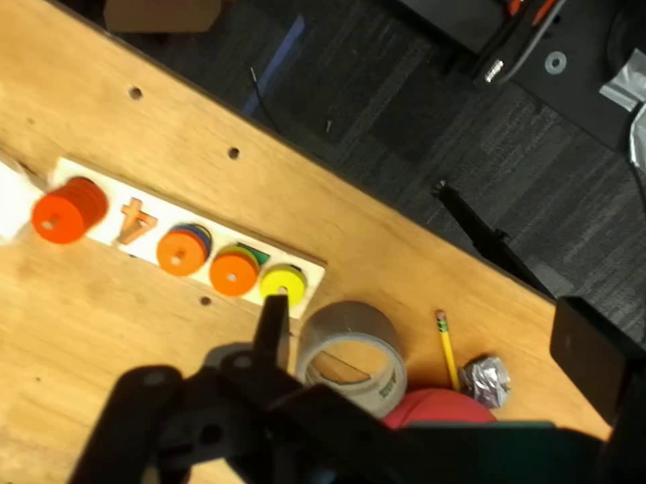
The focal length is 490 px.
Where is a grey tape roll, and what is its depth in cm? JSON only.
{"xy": [346, 321], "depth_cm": 38.8}
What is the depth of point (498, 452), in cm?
8.9
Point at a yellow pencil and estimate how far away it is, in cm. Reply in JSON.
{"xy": [439, 313], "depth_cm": 42.0}
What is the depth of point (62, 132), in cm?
36.7
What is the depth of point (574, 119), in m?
0.47
